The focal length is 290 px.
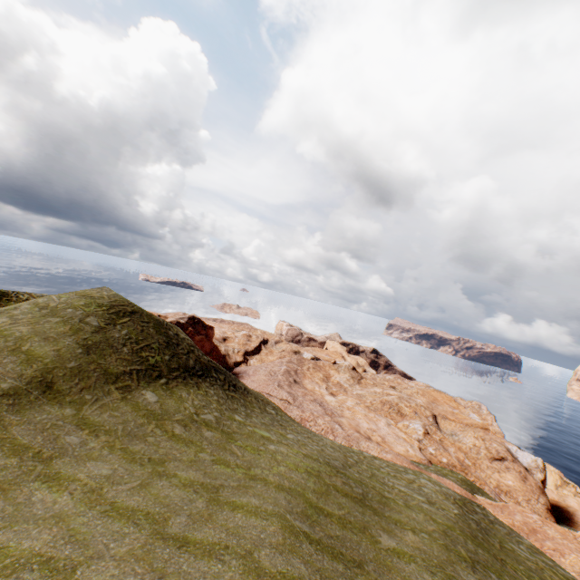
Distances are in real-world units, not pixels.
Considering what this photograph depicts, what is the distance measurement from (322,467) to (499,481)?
29.4 metres

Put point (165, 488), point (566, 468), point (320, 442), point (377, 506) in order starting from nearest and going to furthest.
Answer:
point (165, 488) < point (377, 506) < point (320, 442) < point (566, 468)

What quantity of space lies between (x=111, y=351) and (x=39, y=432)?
7522mm

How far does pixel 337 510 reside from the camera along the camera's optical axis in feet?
43.9

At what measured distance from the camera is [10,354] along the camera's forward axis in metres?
16.3

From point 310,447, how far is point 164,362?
42.6 feet

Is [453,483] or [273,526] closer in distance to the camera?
[273,526]

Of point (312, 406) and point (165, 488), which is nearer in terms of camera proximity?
point (165, 488)

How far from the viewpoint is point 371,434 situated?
111 feet

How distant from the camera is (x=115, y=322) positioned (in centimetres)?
2236

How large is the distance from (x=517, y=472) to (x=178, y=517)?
137ft

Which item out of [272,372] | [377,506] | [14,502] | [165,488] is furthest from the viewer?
[272,372]

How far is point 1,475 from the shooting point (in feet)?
33.1

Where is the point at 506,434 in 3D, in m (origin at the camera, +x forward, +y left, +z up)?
(77.94, -58.09, -38.85)

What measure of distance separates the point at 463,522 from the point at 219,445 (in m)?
15.8

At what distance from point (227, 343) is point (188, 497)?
55.1 metres

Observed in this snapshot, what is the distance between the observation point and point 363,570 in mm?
9547

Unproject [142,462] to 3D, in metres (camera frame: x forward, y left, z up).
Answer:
(12.89, 6.55, -7.67)

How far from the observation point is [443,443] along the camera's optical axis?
120 ft

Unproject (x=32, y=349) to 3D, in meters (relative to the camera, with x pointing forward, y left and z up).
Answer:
(17.14, 15.24, -3.51)

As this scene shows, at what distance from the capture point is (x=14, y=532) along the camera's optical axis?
763 cm

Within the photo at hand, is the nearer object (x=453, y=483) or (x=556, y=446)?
(x=453, y=483)

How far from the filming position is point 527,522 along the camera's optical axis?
22.2m
